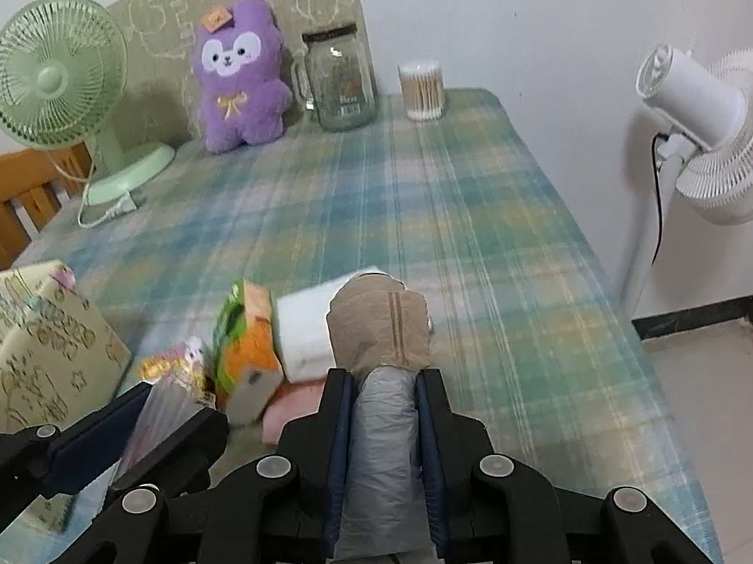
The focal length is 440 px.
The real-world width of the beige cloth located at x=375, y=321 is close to 1.2 in.
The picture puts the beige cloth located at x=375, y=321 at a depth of 4.9 in.
